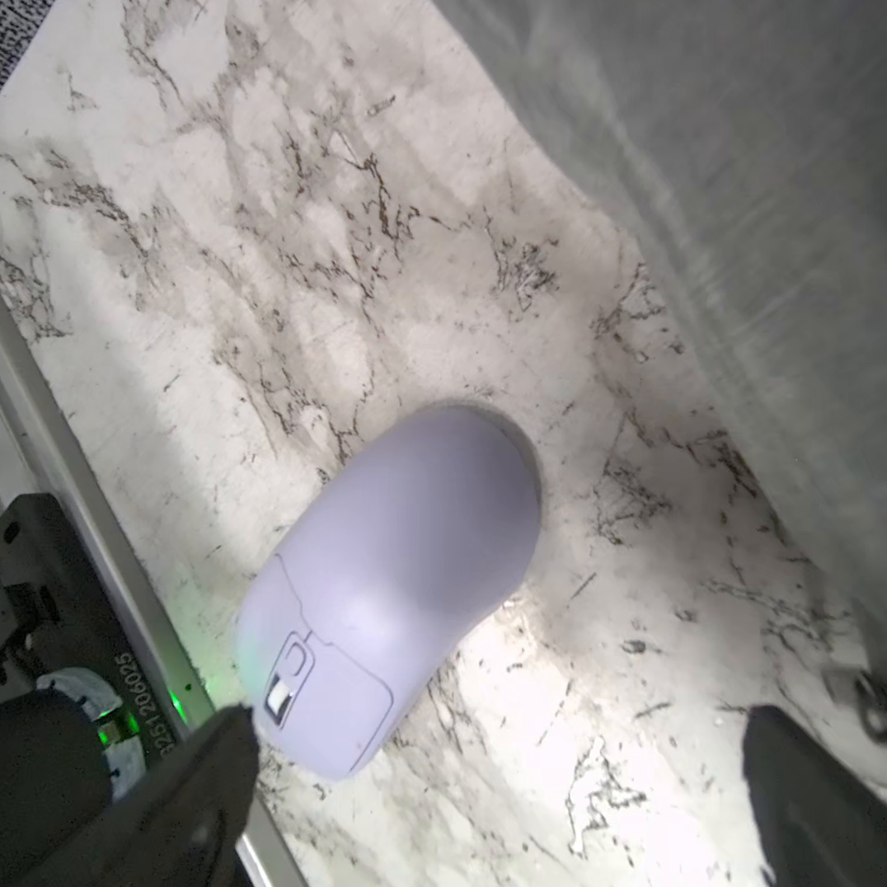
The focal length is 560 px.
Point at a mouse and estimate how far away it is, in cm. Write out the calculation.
Location: (403, 553)
Edge pixels: (304, 511), (458, 643)
Span in the image = √((458 - 304)² + (643 - 511)²) = 203 px
Physical span ≈ 5.3 cm
Distance = focal length · physical span / span in the image = 560 · 5.3 / 203 = 14.6 cm
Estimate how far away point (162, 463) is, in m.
0.211
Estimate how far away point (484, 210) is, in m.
0.173
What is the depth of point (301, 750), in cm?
15.6
